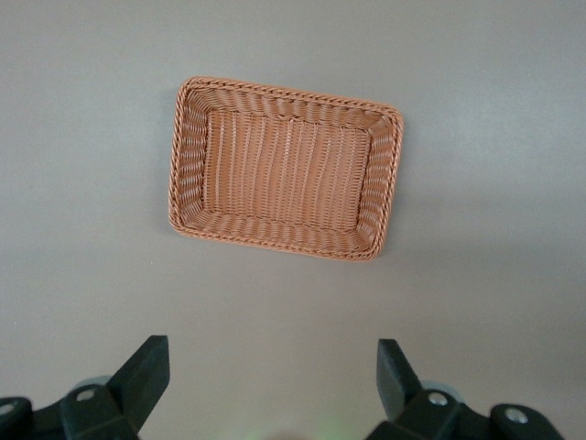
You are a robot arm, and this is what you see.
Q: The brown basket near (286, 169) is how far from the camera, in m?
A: 0.599m
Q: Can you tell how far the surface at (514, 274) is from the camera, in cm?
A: 63.1cm
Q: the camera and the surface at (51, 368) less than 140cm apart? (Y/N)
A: Y
